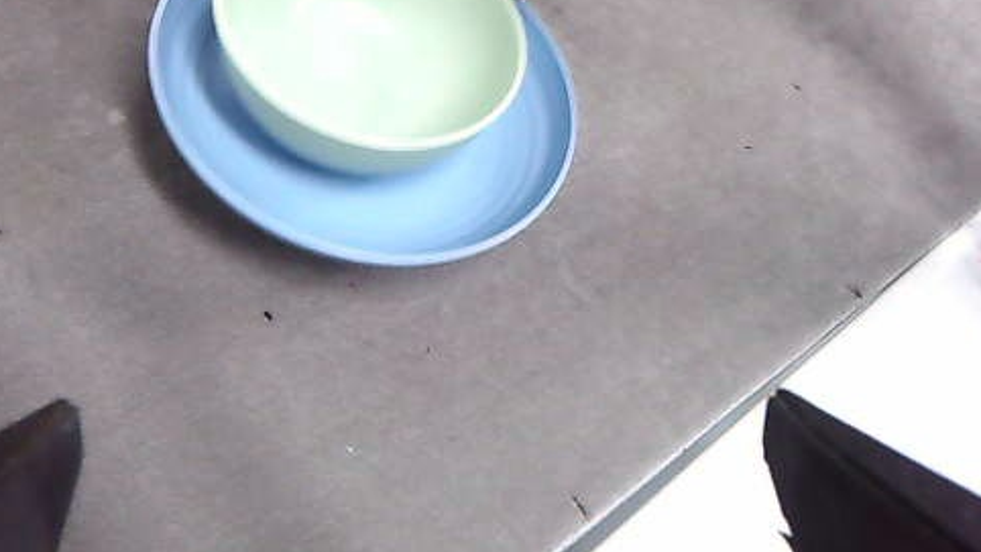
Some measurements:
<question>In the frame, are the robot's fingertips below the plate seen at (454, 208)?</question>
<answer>yes</answer>
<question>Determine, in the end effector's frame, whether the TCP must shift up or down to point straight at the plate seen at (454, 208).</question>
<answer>down</answer>
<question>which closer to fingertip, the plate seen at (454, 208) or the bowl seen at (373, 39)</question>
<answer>the plate</answer>
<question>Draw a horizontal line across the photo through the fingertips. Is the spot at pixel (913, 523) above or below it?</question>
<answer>below</answer>
